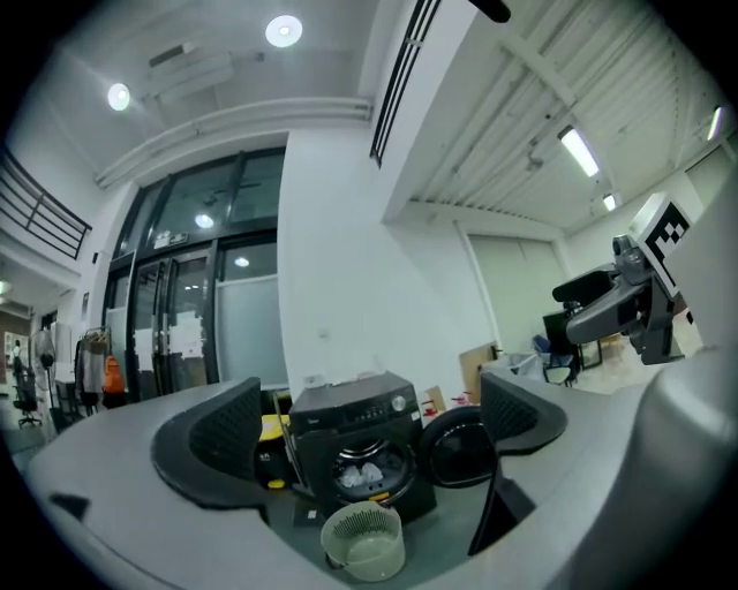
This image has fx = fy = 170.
depth from camera for the machine seen at (359, 432)
Report lengths in feet.
roughly 2 feet

